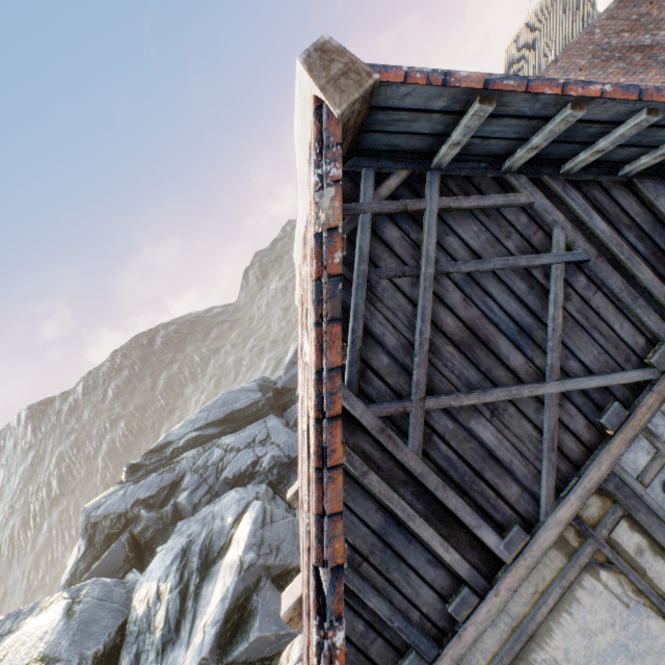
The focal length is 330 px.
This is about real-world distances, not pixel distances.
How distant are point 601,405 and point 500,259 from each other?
127cm

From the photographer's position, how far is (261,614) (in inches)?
332

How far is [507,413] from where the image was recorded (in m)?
2.29

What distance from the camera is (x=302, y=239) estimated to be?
3637 millimetres

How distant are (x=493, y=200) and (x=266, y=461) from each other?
16276 mm

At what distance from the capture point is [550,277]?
2377 millimetres

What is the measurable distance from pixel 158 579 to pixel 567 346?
1423 cm

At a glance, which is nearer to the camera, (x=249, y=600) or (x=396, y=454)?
(x=396, y=454)

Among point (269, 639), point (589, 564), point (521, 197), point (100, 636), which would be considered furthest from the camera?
point (100, 636)

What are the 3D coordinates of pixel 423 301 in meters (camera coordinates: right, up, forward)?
(0.61, 0.20, 2.22)

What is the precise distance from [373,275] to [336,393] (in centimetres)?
101

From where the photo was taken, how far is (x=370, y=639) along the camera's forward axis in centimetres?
210

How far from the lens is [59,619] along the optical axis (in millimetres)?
10328

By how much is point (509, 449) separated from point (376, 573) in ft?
3.93

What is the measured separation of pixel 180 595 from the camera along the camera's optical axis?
10.1 meters

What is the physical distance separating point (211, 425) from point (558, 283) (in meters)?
21.8

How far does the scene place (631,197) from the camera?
2488 millimetres

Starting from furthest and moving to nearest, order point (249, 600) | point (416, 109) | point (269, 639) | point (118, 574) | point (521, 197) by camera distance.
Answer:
1. point (118, 574)
2. point (249, 600)
3. point (269, 639)
4. point (521, 197)
5. point (416, 109)

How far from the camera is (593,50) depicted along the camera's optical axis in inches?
436

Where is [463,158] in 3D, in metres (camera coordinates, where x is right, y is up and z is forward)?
(0.89, 1.18, 2.26)

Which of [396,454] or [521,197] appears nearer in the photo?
[396,454]

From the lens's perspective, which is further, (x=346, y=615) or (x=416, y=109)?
(x=346, y=615)

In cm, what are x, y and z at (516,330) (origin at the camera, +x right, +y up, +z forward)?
(129, 1, 233)
